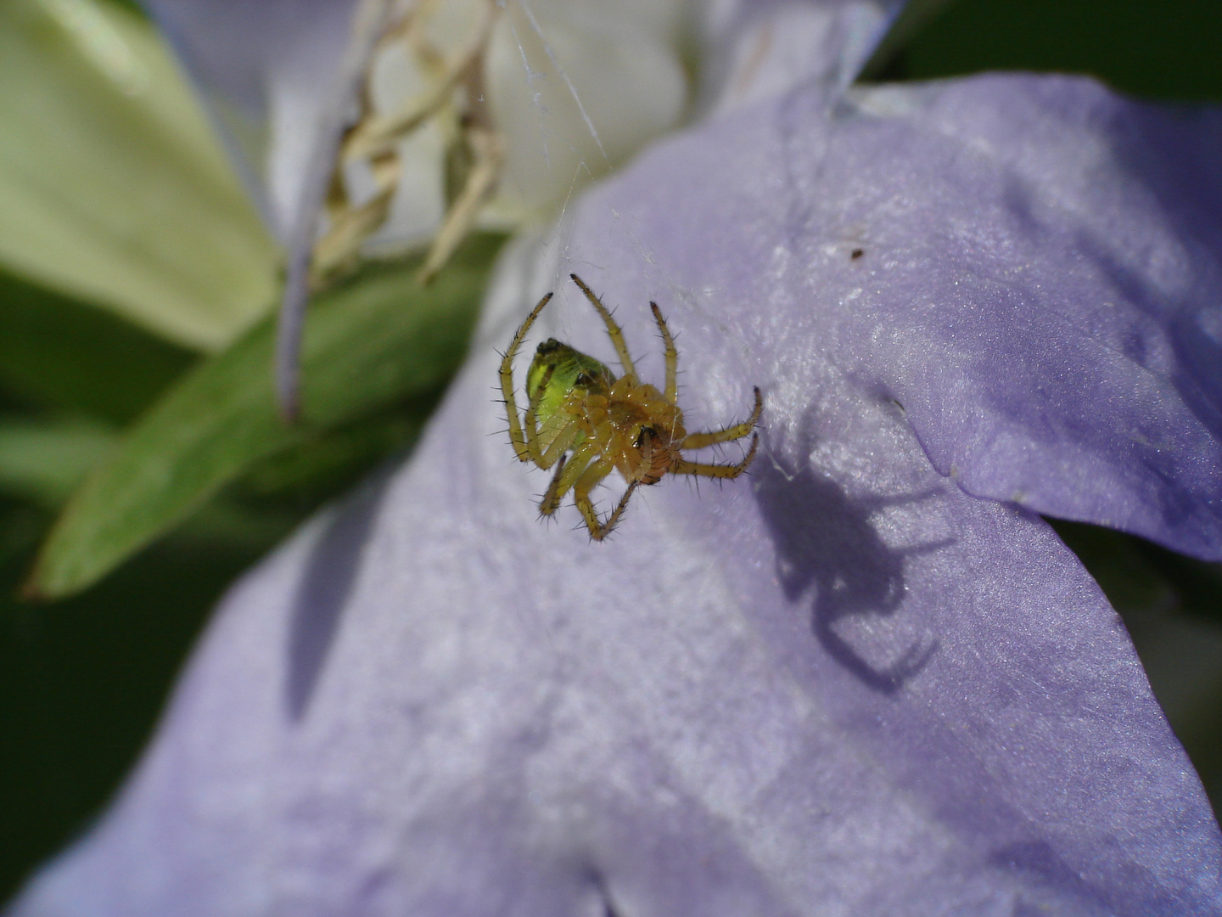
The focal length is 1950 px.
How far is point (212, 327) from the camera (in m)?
0.070
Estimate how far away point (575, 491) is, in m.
0.055
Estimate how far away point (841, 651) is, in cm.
4.7
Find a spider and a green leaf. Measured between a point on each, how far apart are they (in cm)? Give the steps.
Spider: at (605, 421), depth ~ 5.6 cm
Green leaf: at (244, 416), depth ~ 5.5 cm
Gap in the image plane ~ 1.0 cm
Depth gap = 5.6 - 5.5 = 0.1 cm
Total distance = sqrt(gap in the image plane**2 + depth gap**2) = sqrt(1.0**2 + 0.1**2) = 1.0 cm
